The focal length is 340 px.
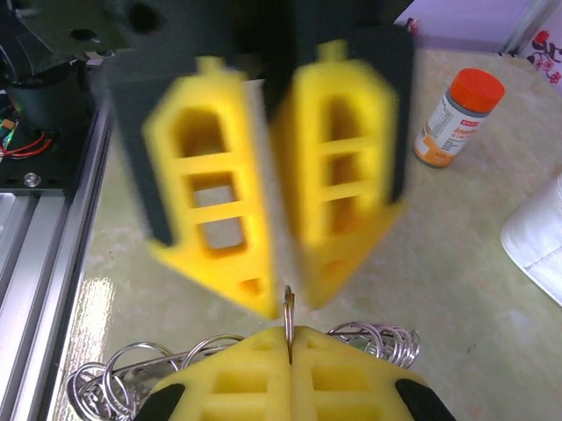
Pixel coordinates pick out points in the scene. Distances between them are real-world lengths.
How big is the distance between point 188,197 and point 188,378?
36 mm

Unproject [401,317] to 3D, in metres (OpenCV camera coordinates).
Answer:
(0.108, 0.096, 0.310)

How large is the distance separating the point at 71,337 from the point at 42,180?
0.511 feet

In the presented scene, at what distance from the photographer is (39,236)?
30.1cm

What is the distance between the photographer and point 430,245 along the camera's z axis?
14.20 inches

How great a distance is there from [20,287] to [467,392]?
0.377 meters

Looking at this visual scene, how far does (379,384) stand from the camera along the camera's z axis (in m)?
0.062

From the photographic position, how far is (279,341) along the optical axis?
8.1 centimetres

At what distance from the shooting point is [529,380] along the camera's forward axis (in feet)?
0.966

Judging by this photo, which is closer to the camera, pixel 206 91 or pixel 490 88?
pixel 206 91

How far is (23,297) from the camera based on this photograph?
0.888 ft

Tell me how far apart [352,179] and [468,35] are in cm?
78.9

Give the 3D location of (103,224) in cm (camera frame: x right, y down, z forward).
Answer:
(-16.7, 1.2, 31.5)

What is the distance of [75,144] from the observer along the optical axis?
35.2 cm

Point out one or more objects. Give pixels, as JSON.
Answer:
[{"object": "coiled silvery keyring", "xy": [369, 340]}]

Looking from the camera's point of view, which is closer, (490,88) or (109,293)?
(109,293)

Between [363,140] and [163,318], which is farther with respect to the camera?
[163,318]

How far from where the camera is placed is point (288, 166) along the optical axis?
95mm
